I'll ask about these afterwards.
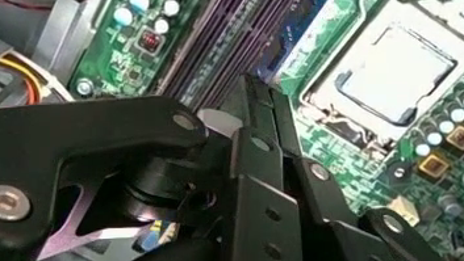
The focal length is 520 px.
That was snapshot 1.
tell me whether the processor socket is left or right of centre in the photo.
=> right
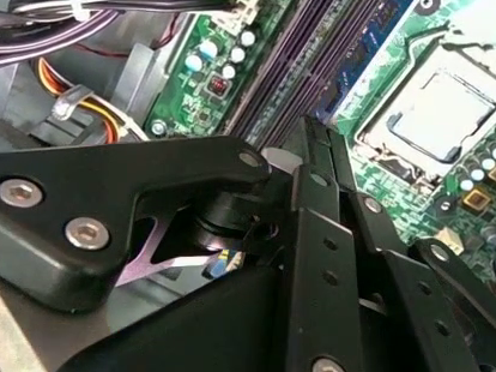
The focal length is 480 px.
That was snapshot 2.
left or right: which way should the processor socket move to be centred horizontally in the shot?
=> left
